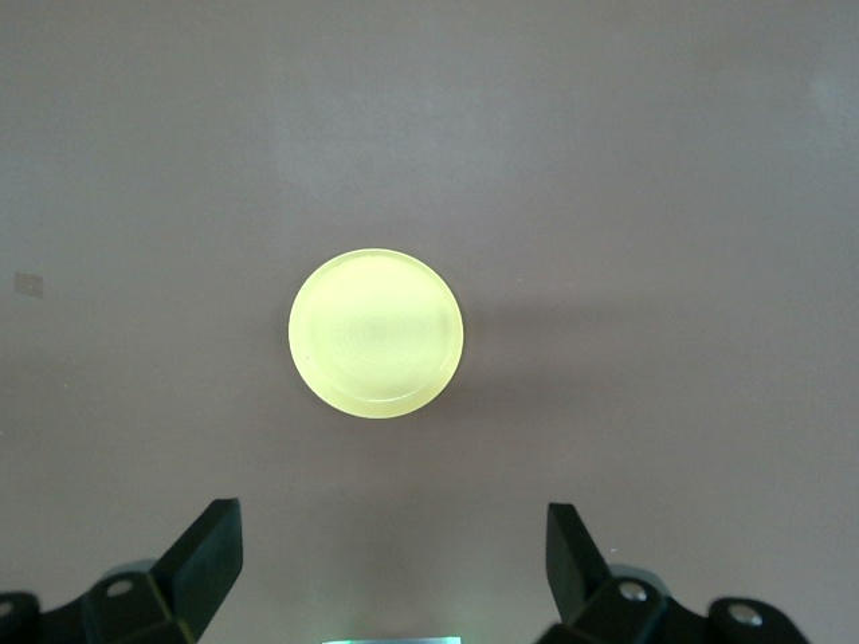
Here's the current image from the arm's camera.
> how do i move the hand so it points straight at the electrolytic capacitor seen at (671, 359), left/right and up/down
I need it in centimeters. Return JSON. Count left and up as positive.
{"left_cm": null, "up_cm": null}
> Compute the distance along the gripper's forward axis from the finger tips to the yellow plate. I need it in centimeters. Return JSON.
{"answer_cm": 40.5}
